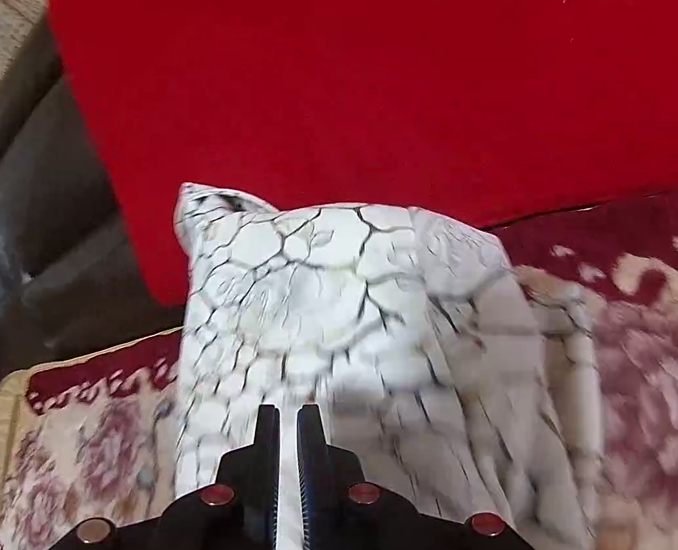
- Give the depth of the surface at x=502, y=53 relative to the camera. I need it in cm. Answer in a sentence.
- Measured from the camera, the surface at x=502, y=53 is 24 cm away.
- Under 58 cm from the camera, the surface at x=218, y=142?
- yes
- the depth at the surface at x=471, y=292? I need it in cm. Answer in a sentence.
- The depth of the surface at x=471, y=292 is 15 cm.
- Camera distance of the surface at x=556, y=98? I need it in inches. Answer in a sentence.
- The estimated depth of the surface at x=556, y=98 from the camera is 9 in.
